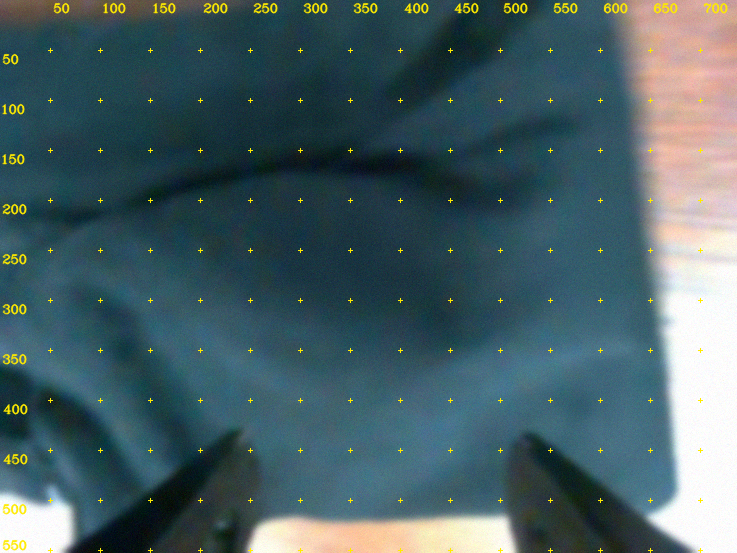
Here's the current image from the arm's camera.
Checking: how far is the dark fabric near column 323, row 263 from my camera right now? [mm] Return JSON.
{"answer_mm": 146}
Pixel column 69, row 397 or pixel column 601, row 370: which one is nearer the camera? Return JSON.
{"answer": "pixel column 601, row 370"}
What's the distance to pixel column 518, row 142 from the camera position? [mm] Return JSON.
{"answer_mm": 132}
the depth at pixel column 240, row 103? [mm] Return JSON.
{"answer_mm": 152}
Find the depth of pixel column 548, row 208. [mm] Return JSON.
{"answer_mm": 134}
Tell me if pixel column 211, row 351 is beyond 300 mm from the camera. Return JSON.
{"answer": false}
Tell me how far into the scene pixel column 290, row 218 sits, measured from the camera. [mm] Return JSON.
{"answer_mm": 146}
